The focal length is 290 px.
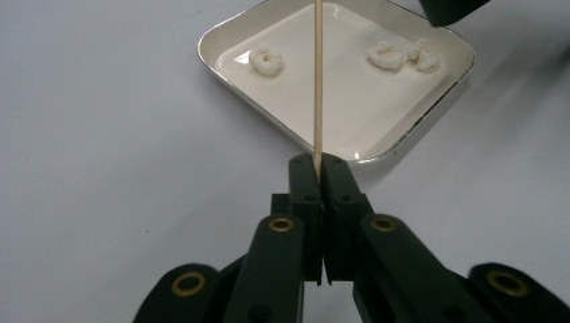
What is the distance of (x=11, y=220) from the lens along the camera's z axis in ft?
0.483

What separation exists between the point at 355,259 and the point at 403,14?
0.218 m

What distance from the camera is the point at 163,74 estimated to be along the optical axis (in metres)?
0.208

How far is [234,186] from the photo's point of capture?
0.526ft

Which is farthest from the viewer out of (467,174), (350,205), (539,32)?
(539,32)

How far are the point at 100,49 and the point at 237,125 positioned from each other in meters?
0.135

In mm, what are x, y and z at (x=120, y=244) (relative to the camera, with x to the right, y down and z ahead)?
(-81, 40, 142)

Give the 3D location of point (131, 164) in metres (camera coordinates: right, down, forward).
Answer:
(-0.088, 0.002, 0.167)

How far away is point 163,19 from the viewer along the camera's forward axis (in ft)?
0.801

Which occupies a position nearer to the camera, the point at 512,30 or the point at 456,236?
the point at 456,236

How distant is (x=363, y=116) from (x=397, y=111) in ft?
0.076

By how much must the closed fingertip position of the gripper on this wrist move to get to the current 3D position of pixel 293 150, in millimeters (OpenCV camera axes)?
(-5, -14, 60)

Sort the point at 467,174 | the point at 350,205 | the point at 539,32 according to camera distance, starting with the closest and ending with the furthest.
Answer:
1. the point at 350,205
2. the point at 467,174
3. the point at 539,32

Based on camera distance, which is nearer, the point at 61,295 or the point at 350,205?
the point at 350,205

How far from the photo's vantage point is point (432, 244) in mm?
144

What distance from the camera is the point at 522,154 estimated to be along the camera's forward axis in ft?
0.573

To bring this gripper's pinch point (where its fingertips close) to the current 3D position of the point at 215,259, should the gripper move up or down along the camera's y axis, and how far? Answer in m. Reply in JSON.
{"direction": "down", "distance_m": 0.039}

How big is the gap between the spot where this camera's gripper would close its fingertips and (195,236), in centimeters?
6.9

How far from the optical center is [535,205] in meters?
0.157

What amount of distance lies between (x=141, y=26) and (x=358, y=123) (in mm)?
194

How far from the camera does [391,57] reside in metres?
0.204

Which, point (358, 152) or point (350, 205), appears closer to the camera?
point (350, 205)

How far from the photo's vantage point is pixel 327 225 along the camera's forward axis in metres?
0.079

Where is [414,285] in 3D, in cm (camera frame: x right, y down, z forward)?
(2.2, 2.1, 5.0)

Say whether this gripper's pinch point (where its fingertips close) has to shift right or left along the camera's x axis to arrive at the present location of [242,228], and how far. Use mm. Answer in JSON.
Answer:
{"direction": "left", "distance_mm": 31}

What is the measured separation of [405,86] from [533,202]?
3.96 inches

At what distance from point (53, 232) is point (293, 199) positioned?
5.45 inches
